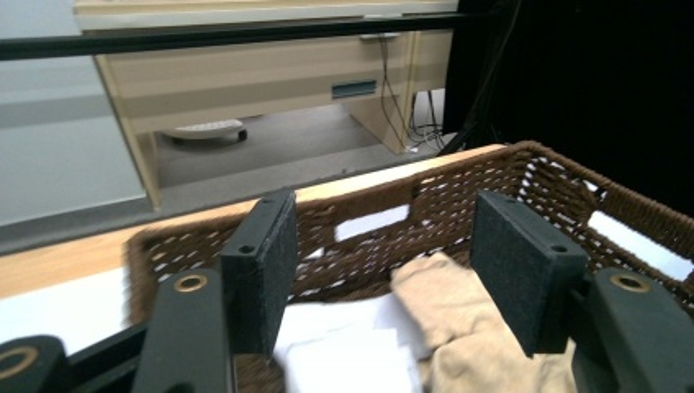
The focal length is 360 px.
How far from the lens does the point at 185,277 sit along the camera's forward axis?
69mm

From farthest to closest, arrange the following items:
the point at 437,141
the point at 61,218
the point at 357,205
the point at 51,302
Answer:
1. the point at 437,141
2. the point at 61,218
3. the point at 51,302
4. the point at 357,205

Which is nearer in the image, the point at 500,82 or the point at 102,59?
the point at 102,59

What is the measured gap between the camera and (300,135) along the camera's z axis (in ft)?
6.69

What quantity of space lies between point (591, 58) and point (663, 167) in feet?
1.38

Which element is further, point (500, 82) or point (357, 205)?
point (500, 82)

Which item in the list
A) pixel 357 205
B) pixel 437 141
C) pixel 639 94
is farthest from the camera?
pixel 437 141

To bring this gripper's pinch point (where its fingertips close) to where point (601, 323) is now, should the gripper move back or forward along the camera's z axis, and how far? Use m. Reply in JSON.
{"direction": "back", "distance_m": 0.054}

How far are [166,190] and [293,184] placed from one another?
1.839 ft

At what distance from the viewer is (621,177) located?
1189 mm

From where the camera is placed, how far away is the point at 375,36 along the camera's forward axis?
4.848 feet

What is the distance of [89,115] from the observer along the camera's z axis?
1.18m

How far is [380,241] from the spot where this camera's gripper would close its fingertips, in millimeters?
229

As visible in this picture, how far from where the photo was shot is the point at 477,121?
1.48m

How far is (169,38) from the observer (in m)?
0.89

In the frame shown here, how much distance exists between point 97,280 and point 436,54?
1645 mm

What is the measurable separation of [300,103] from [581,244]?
1331mm

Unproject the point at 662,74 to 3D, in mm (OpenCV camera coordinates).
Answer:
(908, -353, 1019)

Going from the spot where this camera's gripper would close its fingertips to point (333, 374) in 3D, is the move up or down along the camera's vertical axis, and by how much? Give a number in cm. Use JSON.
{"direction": "down", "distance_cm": 11.7}

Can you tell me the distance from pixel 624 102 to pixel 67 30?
5.693 feet

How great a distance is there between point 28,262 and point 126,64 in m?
1.01

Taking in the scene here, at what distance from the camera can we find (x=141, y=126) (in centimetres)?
129.9

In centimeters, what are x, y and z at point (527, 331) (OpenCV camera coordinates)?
(3.9, 2.9, 7.6)

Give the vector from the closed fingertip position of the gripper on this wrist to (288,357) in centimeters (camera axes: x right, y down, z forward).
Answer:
(-5.1, 10.8, 14.0)

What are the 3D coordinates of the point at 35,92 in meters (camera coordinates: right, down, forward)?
(-0.960, -0.320, 1.084)

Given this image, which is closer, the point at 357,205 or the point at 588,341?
the point at 588,341

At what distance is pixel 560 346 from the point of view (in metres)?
0.07
